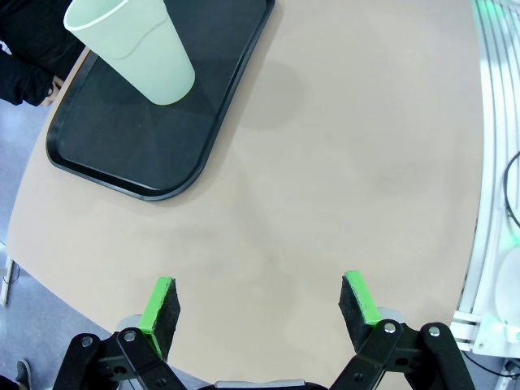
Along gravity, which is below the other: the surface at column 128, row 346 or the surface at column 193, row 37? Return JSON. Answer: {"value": "surface at column 193, row 37"}
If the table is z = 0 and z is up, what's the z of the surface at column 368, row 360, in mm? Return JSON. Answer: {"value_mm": 195}
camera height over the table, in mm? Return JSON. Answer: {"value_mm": 282}
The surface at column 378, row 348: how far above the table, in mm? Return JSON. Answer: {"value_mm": 190}
